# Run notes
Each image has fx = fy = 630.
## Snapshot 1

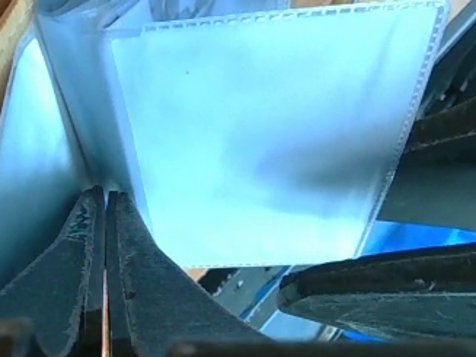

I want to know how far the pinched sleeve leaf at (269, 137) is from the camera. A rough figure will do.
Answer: I'd estimate 12 cm.
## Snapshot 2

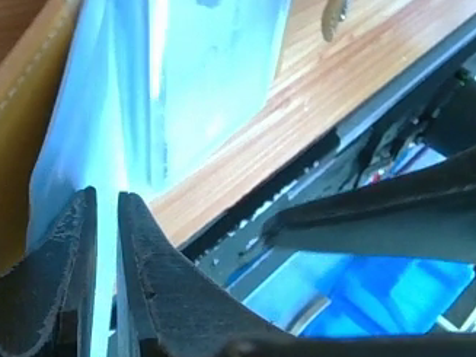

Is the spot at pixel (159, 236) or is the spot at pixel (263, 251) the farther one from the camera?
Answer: The spot at pixel (263, 251).
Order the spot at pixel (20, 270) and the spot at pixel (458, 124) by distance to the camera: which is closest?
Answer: The spot at pixel (20, 270) is closer to the camera.
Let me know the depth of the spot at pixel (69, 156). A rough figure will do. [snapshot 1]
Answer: That's 12 cm.
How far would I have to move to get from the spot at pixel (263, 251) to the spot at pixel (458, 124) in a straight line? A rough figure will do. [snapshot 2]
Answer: About 20 cm apart.
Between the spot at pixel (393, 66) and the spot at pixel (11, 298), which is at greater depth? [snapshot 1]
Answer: I think the spot at pixel (393, 66).
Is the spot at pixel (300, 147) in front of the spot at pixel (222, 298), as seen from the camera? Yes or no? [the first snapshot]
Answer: Yes.
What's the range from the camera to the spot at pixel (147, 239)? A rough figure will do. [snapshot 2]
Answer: I'd say 11 cm.
